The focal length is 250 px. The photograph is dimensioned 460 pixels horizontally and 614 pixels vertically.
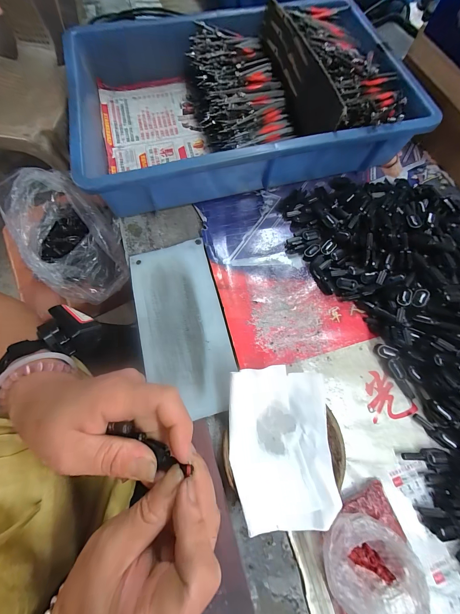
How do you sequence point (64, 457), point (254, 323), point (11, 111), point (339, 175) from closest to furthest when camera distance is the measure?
point (64, 457), point (254, 323), point (339, 175), point (11, 111)

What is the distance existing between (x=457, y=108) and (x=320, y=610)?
0.57 meters

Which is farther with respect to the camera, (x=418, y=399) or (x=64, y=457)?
(x=418, y=399)

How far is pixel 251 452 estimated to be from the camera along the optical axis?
24.6 centimetres

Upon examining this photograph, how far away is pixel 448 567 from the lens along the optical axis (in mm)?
243

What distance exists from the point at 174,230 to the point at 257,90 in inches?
8.79

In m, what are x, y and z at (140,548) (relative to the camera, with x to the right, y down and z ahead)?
(-0.051, 0.137, 0.158)

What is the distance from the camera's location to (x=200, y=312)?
0.29 metres

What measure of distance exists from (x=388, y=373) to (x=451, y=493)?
107mm

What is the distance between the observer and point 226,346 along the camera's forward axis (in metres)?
0.28

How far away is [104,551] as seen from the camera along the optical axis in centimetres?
15.9

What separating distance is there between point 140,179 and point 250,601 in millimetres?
396

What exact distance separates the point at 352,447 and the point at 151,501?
19.7 cm

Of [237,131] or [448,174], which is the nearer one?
[237,131]

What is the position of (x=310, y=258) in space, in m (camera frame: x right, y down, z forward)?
(0.101, -0.064, 0.312)

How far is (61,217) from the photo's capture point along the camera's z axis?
491 millimetres

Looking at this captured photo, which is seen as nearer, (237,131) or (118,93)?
(237,131)

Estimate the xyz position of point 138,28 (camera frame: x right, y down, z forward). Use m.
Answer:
(-0.136, -0.417, 0.341)

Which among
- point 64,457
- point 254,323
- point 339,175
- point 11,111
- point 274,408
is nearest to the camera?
point 64,457

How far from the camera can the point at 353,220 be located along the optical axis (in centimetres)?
30.6

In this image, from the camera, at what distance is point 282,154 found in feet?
0.90

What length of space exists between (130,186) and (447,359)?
372mm

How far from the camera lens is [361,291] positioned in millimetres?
295
